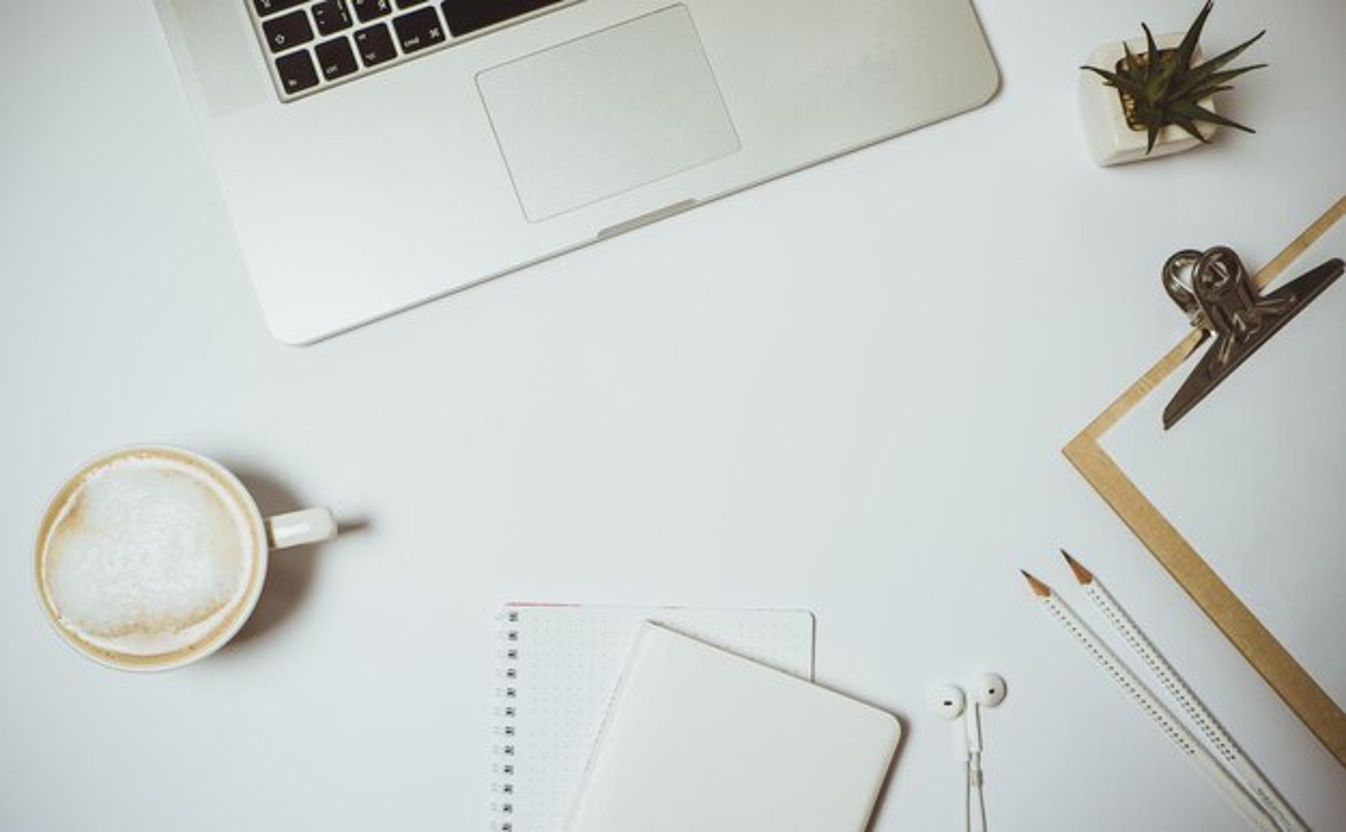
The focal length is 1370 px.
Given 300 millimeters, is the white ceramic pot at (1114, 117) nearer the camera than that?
no
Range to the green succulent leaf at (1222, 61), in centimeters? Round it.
61 centimeters
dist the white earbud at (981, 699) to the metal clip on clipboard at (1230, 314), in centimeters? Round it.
21 centimeters
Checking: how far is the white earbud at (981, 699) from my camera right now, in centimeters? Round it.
63 centimeters
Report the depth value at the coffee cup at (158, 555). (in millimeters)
585 millimeters
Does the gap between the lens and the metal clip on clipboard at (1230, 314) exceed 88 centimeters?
no
